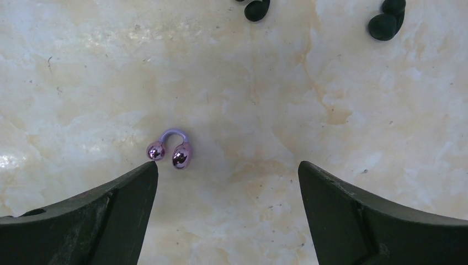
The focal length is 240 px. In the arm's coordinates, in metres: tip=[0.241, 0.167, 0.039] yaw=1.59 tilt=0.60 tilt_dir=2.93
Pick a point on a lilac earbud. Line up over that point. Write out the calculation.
Lilac earbud: at (155, 150)
Spot straight below the gripper: (222, 151)
Offset right in the image ~ -0.046 m
Offset up in the image ~ 0.006 m
Image right, in the arm's axes = (cos(yaw), sin(yaw)) = (cos(1.59), sin(1.59)) = (-0.019, 1.000)
Image up, in the arm's axes = (-sin(yaw), cos(yaw)) = (-1.000, -0.019)
Move = offset right * image right + offset up * image up = -0.046 * (-0.019, 1.000) + 0.006 * (-1.000, -0.019) = (-0.005, -0.046) m
Goal = tip + move = (0.241, 0.167) + (-0.005, -0.046) = (0.236, 0.121) m
Distance to move = sqrt((-0.005)**2 + (-0.046)**2) = 0.046 m
Lined up to begin with (within 0.02 m)? 0.046 >= 0.02, so no
